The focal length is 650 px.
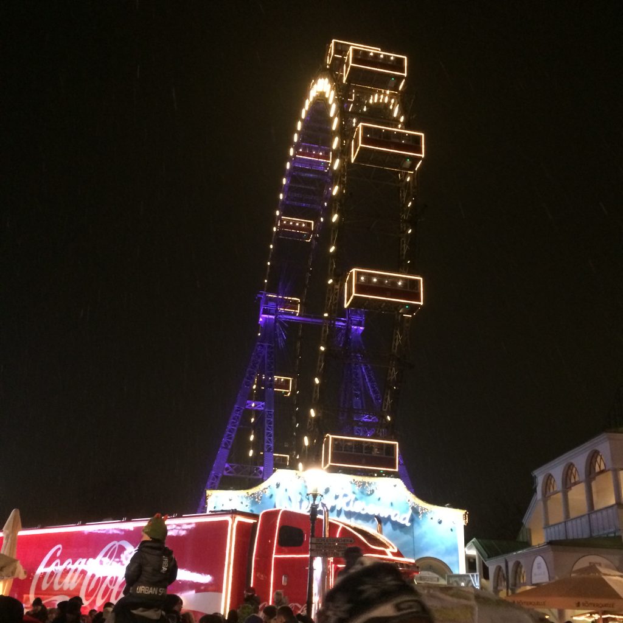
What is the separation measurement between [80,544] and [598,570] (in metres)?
11.1

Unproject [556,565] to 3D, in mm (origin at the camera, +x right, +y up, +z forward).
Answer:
(7691, -7977, 20391)

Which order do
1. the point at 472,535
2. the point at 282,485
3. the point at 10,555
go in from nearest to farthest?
the point at 10,555 → the point at 282,485 → the point at 472,535

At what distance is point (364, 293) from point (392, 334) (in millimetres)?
4935

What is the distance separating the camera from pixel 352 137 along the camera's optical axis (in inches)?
1334

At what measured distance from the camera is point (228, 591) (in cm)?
1222

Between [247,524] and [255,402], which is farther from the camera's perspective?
[255,402]

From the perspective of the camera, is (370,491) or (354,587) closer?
(354,587)

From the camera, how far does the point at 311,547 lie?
36.4 ft

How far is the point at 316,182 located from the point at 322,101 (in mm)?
5928

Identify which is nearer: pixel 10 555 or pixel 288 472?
pixel 10 555

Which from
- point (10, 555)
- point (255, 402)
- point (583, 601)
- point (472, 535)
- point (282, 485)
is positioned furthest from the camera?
point (472, 535)

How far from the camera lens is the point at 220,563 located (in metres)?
12.5

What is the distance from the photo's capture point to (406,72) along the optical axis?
112 ft

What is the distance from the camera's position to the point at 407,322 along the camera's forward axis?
1307 inches

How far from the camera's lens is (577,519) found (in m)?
23.5

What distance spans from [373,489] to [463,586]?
23414 millimetres

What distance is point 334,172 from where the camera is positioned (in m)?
35.1

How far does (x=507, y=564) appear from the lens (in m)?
24.4

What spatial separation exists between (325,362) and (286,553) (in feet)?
64.7

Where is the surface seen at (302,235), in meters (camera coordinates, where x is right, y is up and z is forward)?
(-0.63, 5.13, 43.66)

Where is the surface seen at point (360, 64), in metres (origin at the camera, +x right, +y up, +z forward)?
(2.55, 12.86, 33.75)

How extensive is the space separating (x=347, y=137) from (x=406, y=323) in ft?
34.0
